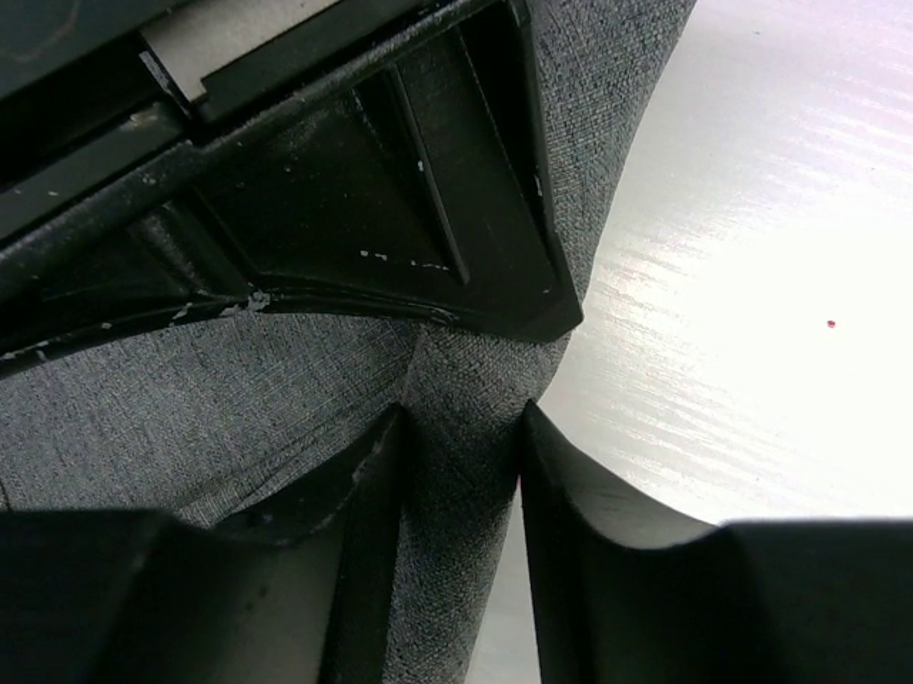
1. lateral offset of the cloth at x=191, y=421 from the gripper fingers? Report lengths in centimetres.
Left 8.3 centimetres
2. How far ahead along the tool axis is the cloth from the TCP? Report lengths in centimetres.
1.2 centimetres
